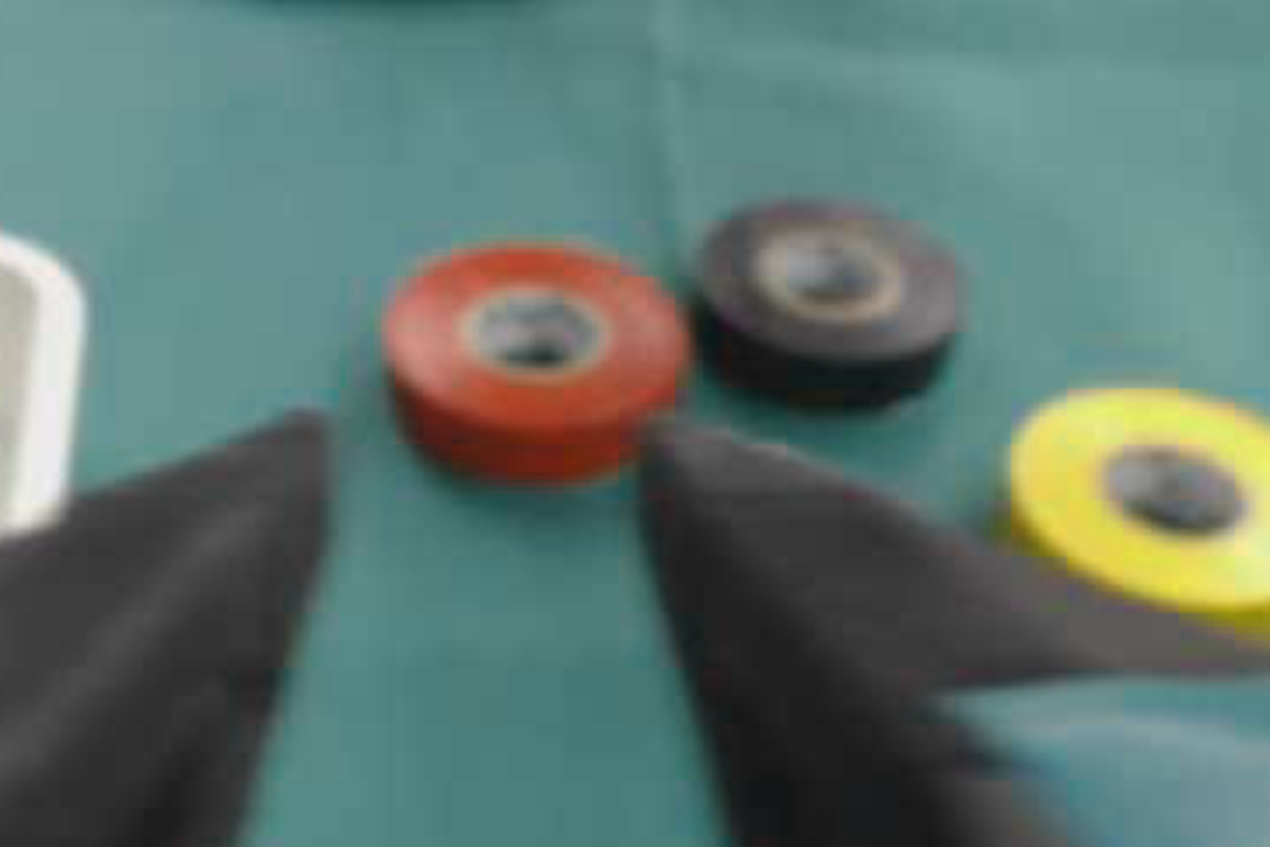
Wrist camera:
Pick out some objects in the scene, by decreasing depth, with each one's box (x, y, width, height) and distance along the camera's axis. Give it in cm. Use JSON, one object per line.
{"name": "black tape roll", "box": [696, 203, 266, 207], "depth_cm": 55.6}
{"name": "red tape roll", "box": [385, 245, 304, 241], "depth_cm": 53.9}

